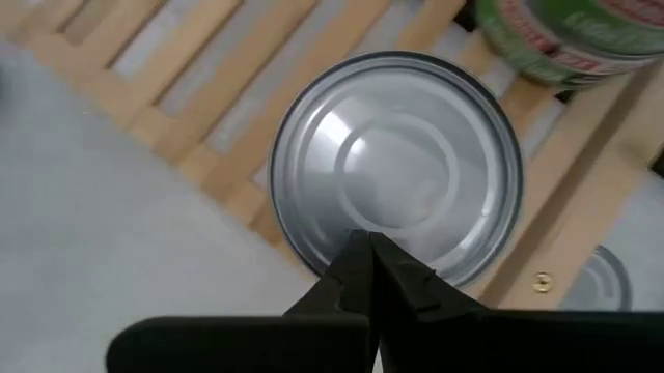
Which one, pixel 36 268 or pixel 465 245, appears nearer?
pixel 465 245

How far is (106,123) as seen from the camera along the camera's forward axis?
0.310 m

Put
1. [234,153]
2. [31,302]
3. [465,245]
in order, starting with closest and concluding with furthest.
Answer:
1. [465,245]
2. [234,153]
3. [31,302]

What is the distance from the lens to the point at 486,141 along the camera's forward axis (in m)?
0.113

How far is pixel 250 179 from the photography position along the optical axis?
14.4cm

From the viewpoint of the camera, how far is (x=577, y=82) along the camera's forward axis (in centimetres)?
14.0

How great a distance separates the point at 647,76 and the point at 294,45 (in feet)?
0.541

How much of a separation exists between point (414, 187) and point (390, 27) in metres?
0.086

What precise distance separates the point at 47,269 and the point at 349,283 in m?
0.348

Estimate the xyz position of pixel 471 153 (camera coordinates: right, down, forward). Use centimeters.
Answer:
(4.6, -1.1, 11.4)

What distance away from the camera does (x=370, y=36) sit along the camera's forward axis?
0.156m

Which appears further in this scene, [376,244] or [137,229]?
[137,229]

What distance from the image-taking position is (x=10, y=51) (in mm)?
312

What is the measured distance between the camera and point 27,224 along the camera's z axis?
0.976 feet

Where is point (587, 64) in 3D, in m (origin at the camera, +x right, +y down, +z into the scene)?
(0.096, -0.047, 0.127)

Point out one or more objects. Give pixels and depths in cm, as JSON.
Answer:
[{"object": "silver can", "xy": [394, 170], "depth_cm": 11.5}]

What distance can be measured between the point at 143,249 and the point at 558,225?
12.44 inches

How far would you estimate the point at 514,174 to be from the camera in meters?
0.112
